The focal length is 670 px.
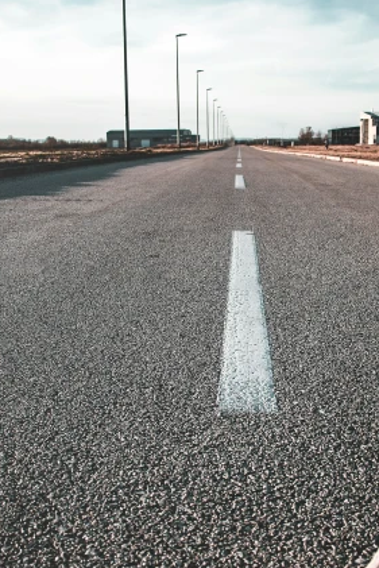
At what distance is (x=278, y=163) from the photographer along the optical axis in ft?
87.0

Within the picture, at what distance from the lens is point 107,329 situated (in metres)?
3.31

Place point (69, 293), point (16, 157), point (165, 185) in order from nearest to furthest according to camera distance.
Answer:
1. point (69, 293)
2. point (165, 185)
3. point (16, 157)

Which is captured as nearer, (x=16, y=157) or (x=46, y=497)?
(x=46, y=497)

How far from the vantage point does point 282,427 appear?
215cm

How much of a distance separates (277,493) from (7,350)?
1678 mm

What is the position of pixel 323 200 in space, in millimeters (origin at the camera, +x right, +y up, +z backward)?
(2023, 1263, -9997)

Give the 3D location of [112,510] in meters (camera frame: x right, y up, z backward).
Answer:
(-0.19, -0.58, -1.70)

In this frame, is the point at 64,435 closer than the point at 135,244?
Yes

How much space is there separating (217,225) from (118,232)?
114 centimetres

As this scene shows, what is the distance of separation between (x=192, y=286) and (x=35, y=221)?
13.0 ft

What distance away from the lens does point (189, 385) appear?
254 centimetres

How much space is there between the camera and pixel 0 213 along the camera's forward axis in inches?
341

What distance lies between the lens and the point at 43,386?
2.57 meters

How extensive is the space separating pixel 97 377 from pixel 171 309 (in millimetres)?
1104

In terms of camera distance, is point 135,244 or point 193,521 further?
point 135,244

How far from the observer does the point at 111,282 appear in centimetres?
438

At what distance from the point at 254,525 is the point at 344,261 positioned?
367cm

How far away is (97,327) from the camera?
335 centimetres

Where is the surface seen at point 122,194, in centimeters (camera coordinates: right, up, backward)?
(-111, 147, -1126)

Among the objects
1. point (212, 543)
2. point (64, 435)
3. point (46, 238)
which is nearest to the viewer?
point (212, 543)

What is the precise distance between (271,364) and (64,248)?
3.44 metres

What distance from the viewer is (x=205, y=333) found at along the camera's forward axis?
3.23m
